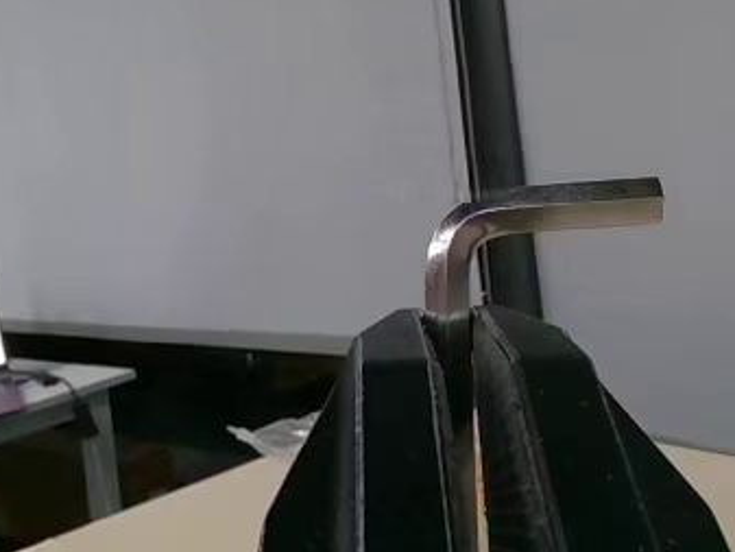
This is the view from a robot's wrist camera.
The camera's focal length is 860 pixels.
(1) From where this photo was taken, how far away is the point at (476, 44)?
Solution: 0.912 m
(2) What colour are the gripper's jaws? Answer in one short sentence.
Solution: The gripper's jaws are black.
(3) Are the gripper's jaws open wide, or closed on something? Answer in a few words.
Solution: Closed on something
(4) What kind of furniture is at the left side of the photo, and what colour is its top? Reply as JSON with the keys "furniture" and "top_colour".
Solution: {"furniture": "table", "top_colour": "white"}
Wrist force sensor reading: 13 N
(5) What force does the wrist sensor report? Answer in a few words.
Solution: 13 N
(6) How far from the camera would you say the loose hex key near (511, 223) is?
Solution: 0.099 m
